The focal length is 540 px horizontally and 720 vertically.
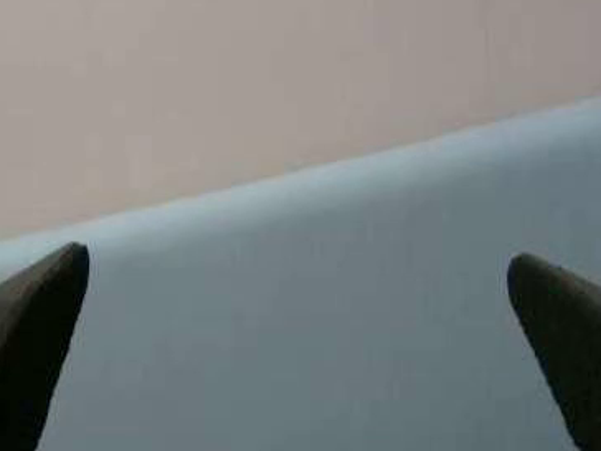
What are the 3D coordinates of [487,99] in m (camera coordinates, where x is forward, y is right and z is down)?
(0.794, 0.262, -0.131)

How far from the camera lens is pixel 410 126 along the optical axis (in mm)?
808

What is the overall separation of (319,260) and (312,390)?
13.4 centimetres

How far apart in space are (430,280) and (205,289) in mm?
299

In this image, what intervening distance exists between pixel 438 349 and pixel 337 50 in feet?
1.139

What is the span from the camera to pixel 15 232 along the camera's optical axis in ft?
2.787

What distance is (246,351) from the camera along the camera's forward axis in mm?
737

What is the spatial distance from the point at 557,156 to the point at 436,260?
16.6 cm

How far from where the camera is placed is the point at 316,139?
81.5cm

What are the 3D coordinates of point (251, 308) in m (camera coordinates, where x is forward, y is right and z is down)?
(0.734, -0.068, 0.086)

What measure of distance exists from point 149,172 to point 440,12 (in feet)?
1.514

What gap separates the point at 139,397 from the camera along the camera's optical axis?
759 millimetres

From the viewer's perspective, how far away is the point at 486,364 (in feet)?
2.298

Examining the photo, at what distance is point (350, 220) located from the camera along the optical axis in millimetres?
713

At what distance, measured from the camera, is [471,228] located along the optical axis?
0.690 m

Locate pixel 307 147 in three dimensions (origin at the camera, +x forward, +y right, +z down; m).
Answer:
(0.816, 0.009, -0.086)

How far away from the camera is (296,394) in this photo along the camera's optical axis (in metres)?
0.730

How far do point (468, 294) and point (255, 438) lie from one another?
0.320 m
